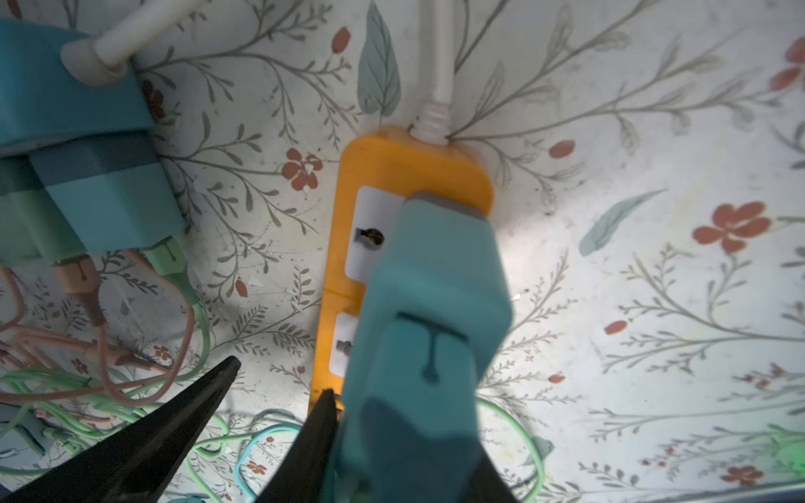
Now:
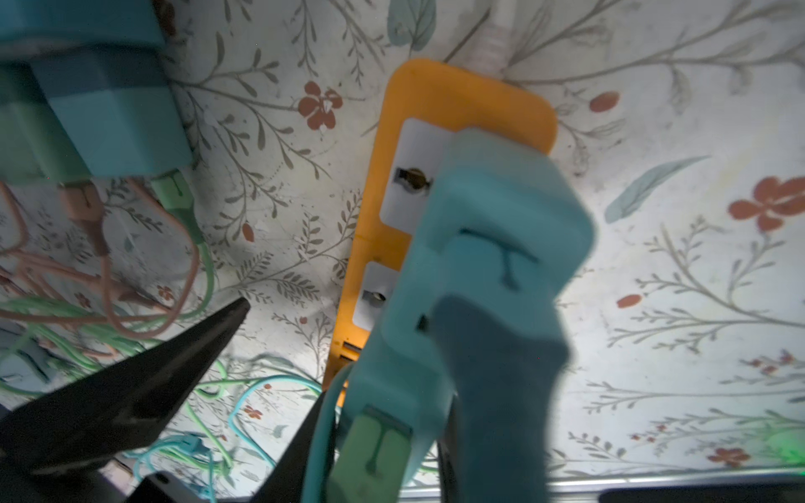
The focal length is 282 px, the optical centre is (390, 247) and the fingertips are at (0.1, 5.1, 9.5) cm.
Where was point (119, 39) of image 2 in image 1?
[110, 129]
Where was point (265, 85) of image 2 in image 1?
[250, 154]
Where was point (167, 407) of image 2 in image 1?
[157, 479]
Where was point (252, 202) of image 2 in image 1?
[244, 260]
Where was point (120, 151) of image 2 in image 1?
[113, 228]
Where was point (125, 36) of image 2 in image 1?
[116, 126]
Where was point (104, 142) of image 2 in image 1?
[98, 220]
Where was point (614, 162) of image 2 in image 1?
[580, 201]
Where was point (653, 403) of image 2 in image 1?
[657, 426]
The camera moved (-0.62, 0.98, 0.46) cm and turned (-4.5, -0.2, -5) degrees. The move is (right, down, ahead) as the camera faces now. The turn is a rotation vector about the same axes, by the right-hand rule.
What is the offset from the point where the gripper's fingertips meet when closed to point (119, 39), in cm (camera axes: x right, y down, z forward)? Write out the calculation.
In image 1: (110, 129)
Lens distortion: small, but non-square pixels can throw off triangulation
Estimated depth ~ 10.1 cm
Right of the camera ~ -9.7 cm
Down from the camera ~ -6.9 cm
Offset = (right, down, depth) - fingertips = (-9.7, -6.9, 10.1) - (0.1, 5.1, 9.5) = (-9.8, -12.0, 0.6) cm
If I closed now, would that point be between the fingertips? no
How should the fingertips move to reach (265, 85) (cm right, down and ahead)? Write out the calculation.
In image 1: (250, 154)
Lens distortion: small, but non-square pixels can throw off triangulation
Estimated depth ~ 12.1 cm
Right of the camera ~ -5.3 cm
Down from the camera ~ -6.4 cm
Offset = (right, down, depth) - fingertips = (-5.3, -6.4, 12.1) - (0.1, 5.1, 9.5) = (-5.4, -11.5, 2.6) cm
If I closed now, would that point be between the fingertips? no
